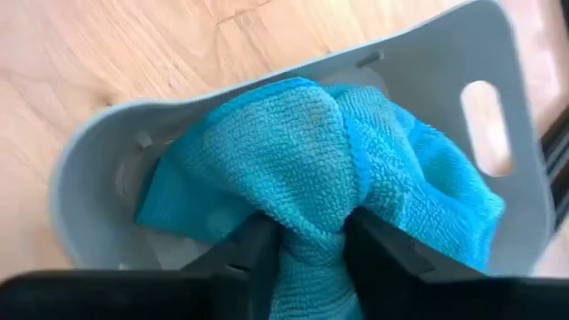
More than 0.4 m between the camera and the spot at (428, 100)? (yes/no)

no

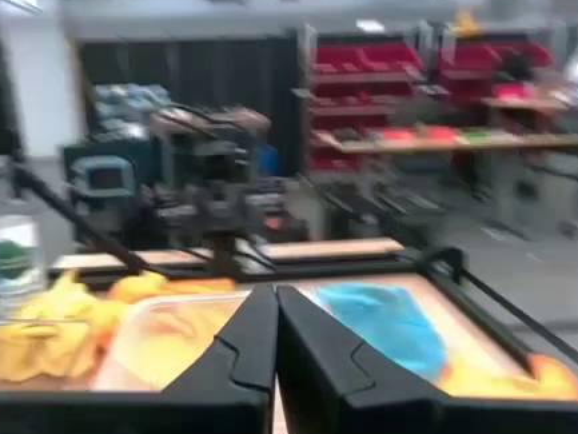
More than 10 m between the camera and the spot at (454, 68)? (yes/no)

no

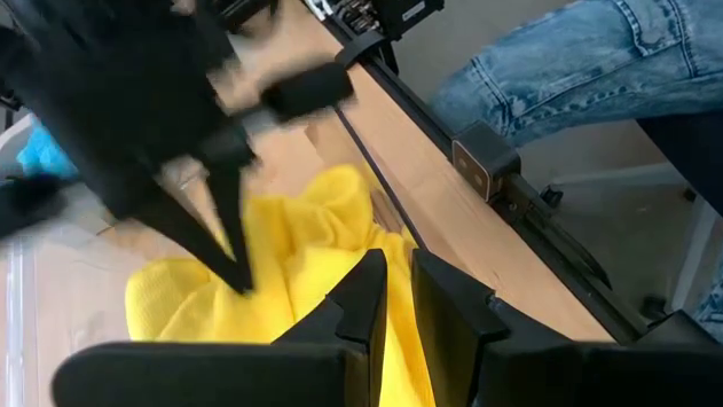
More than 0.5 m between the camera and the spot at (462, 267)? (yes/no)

no

